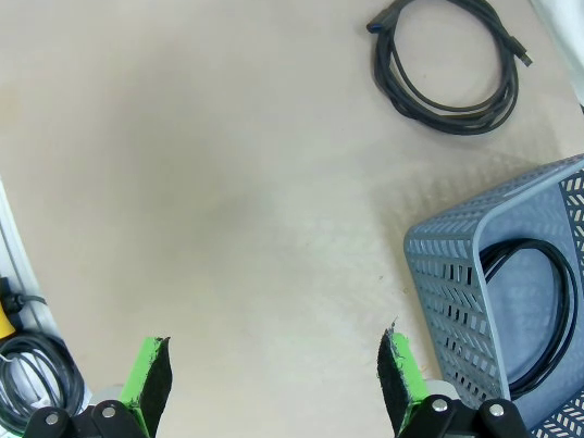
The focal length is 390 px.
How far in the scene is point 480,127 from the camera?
1.085ft

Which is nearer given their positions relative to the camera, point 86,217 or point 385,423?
point 86,217

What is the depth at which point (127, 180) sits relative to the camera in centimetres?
30.3

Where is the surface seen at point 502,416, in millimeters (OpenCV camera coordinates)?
(53, 48, 79)

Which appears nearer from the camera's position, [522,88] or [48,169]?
[48,169]

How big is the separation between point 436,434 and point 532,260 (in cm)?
34.5

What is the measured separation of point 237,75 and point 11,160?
0.22 meters

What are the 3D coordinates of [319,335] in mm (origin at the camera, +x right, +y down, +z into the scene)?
(23, 98, 323)

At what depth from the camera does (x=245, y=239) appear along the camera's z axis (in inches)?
12.41

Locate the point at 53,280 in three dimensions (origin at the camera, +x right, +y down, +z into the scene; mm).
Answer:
(-205, 52, 293)

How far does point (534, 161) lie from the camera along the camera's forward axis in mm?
354

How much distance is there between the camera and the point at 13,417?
1.249 feet

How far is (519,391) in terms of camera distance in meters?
0.34

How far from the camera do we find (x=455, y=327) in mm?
270

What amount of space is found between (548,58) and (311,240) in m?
0.35

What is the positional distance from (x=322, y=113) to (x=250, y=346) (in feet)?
0.67

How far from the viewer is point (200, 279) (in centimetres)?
31.0

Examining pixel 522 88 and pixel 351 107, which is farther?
pixel 522 88

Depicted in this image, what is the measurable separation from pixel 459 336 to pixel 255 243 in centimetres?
17.6

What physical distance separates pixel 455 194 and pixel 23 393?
58.2 cm

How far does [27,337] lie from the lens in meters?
0.39
